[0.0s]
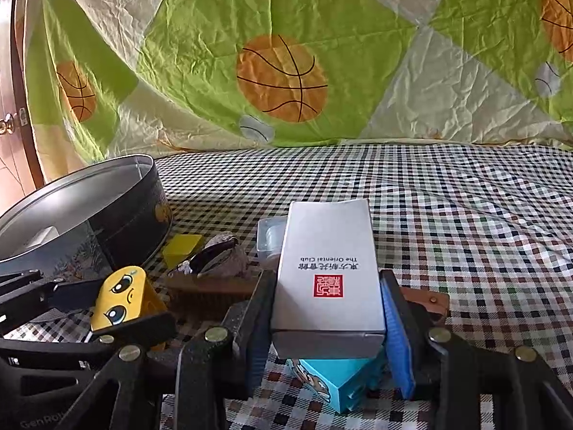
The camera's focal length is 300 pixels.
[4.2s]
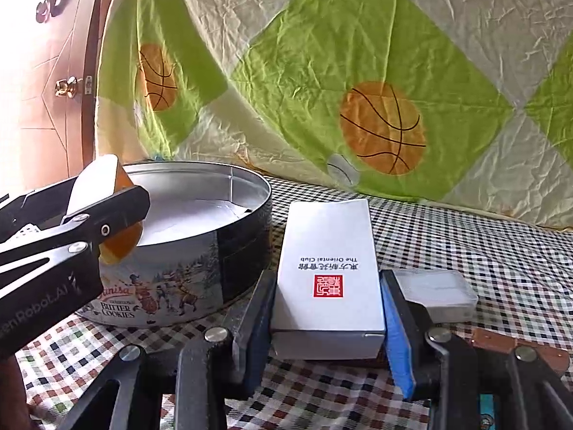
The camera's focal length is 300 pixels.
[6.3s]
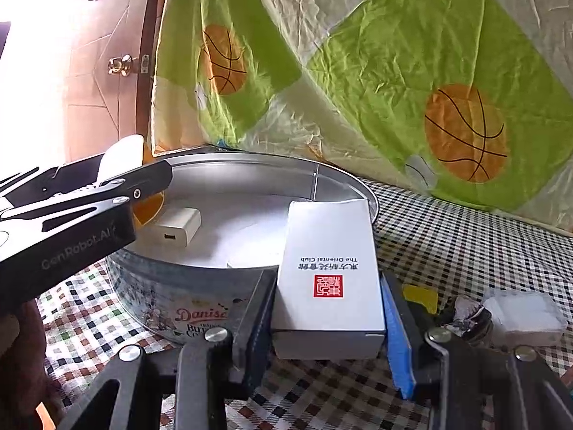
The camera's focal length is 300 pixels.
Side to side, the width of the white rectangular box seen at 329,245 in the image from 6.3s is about 39mm.
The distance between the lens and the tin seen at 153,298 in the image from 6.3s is 150mm.
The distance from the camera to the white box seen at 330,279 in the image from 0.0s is 111mm.
